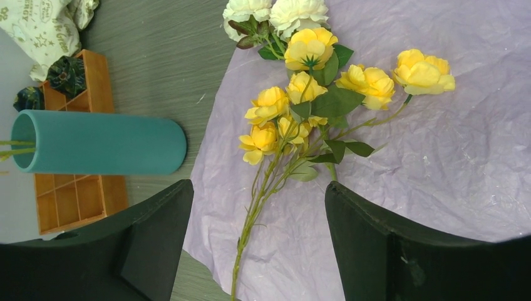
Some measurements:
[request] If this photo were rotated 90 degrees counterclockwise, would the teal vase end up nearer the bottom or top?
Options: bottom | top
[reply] bottom
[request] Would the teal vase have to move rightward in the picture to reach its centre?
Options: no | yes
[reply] yes
